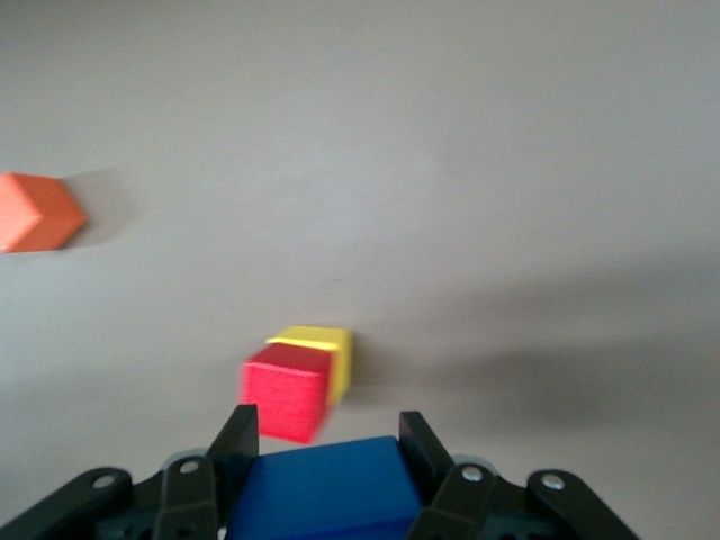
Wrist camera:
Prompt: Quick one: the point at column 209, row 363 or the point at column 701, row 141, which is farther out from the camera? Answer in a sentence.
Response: Depth comparison of the point at column 701, row 141 and the point at column 209, row 363: the farther is the point at column 209, row 363.

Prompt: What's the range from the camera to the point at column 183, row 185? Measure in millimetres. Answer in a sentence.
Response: From the viewpoint of this photo, the point at column 183, row 185 is 377 mm away.

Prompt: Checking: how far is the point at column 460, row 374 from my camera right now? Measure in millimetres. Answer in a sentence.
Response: In this image, the depth of the point at column 460, row 374 is roughly 346 mm.

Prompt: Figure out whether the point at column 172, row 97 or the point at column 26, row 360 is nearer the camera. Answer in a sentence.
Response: The point at column 26, row 360 and the point at column 172, row 97 differ in depth, and the closer of them is the point at column 172, row 97.

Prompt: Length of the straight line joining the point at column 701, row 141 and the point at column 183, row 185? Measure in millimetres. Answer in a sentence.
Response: From the point at column 701, row 141 to the point at column 183, row 185 it is 398 mm.

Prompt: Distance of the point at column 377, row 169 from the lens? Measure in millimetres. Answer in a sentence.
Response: Along the camera's viewing axis, the point at column 377, row 169 is 344 mm out.

